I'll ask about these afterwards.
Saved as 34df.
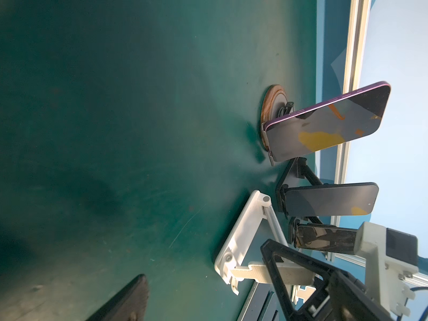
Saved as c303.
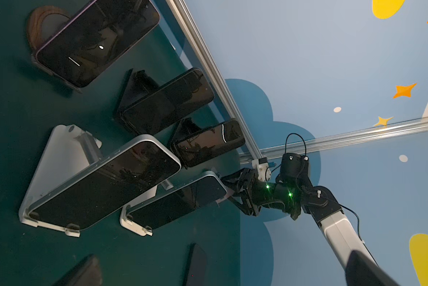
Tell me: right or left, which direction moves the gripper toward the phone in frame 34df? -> right
